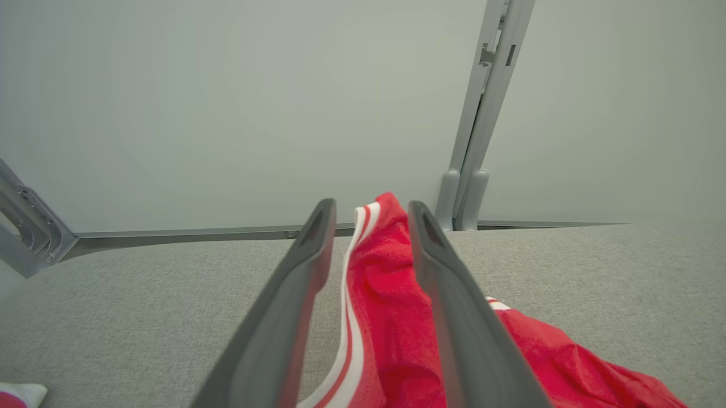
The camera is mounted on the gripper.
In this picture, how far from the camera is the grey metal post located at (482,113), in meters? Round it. Approx. 0.53 m
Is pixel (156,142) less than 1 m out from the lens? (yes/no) Yes
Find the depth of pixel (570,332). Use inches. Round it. Approx. 9 in
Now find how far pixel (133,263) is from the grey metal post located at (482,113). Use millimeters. Approx. 579 mm
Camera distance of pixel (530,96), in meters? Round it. Approx. 0.50 m
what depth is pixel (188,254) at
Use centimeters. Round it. Approx. 30 cm
